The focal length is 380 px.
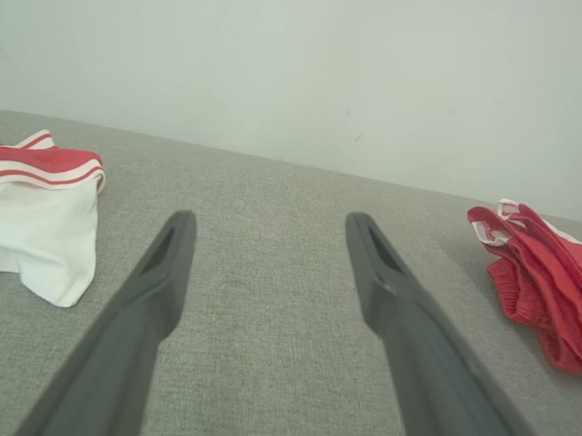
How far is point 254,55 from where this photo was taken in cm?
56.3

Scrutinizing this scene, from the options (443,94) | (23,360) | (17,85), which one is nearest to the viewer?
(23,360)

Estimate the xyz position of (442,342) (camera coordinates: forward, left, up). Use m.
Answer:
(0.070, -0.027, -0.023)

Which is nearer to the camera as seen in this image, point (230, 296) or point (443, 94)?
point (230, 296)

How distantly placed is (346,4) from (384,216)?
0.350 metres

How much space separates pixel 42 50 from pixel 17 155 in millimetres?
399

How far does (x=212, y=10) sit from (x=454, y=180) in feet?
1.714

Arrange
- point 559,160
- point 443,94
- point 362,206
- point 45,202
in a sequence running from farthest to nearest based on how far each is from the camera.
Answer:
point 559,160, point 443,94, point 362,206, point 45,202

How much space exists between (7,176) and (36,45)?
424mm

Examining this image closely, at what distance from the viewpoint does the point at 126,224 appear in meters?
0.269

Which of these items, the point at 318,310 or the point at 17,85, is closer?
the point at 318,310

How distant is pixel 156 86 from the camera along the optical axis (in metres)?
0.565

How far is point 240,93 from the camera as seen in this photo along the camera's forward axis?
0.590 meters

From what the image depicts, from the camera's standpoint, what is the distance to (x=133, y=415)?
0.214ft

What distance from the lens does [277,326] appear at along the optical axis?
0.764 feet

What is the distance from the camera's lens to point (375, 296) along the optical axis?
8.4 cm

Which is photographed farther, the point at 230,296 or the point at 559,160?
the point at 559,160

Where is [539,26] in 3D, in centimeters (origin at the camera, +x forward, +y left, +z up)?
(60.1, -39.4, 30.4)

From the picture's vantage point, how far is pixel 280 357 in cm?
21.7

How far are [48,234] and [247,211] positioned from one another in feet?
0.523

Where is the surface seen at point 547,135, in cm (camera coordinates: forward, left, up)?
(70.2, -46.6, 15.0)

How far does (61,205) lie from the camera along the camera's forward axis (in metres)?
0.234
